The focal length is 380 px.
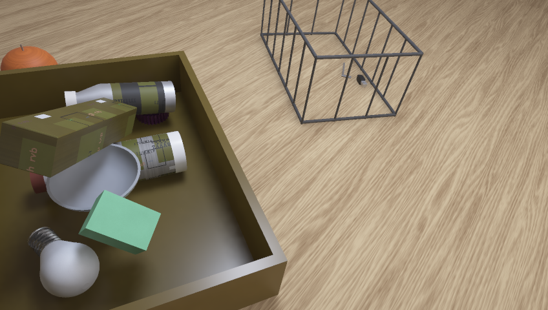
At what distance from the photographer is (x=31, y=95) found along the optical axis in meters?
0.549

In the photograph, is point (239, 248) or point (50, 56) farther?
point (50, 56)

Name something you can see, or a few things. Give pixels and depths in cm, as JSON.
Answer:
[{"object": "bulb", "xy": [64, 263], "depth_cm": 35.8}, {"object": "block", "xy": [120, 223], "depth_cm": 35.6}, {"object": "bottle", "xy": [130, 94], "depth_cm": 52.6}, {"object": "bowl", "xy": [95, 178], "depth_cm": 43.6}]

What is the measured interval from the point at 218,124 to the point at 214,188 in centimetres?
8.6

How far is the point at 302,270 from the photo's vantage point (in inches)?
17.40

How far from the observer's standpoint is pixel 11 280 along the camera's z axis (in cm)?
39.2

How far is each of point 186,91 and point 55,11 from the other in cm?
42.7

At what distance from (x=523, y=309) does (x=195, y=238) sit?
15.50 inches

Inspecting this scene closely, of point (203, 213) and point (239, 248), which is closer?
point (239, 248)

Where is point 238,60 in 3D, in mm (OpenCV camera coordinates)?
(-70, -189, 749)

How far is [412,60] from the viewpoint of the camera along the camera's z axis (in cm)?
83.1

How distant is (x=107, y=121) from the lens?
16.28 inches

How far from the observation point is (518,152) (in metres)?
0.645

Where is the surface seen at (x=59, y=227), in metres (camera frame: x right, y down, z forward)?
(-0.252, 0.085, 0.441)

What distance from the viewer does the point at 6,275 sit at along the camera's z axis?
395 mm

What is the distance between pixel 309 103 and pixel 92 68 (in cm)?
35.6

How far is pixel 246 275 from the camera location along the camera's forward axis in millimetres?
350
